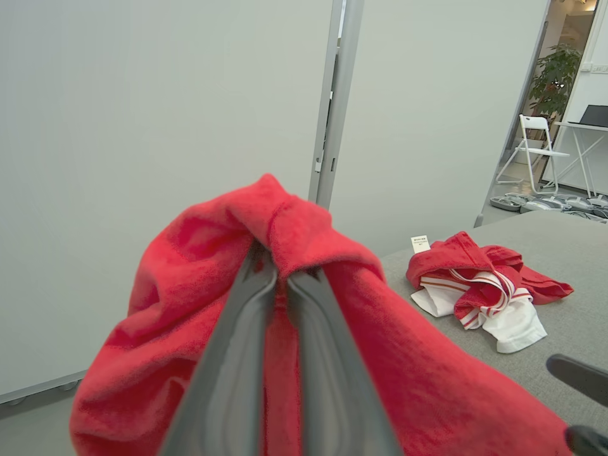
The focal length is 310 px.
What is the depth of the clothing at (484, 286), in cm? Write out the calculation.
Real size: about 13.9 cm
Opposite edges: (463, 326), (506, 248)
Apparent size = sqrt((506 - 463)^2 + (326 - 248)^2) = 89 px
Depth = focal length * real size / apparent size = 310 * 13.9 / 89 = 48.4 cm
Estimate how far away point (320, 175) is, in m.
0.828
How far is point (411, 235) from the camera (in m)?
1.133
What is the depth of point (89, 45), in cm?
45.2
